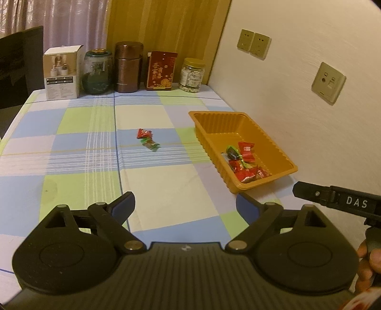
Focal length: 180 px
[request] Which has more distance from the camera: the red snack at (144, 134) or the brown canister at (129, 67)?
[reply] The brown canister.
[request] What's the distance to the green snack at (150, 144) from the camera position, in centimetres?
[reply] Approximately 43.1 centimeters.
[request] If I'm looking through this camera, how far away is the white box at (62, 72), in centimetres?
[reply] Approximately 46.0 centimeters.
[request] Could a parallel gripper set to 7 centimeters close around the plastic jar at (192, 75)? True or false?
[reply] False.
[request] i need the depth for the plastic jar at (192, 75)
Use centimetres.
[reply] Approximately 69.4 centimeters.
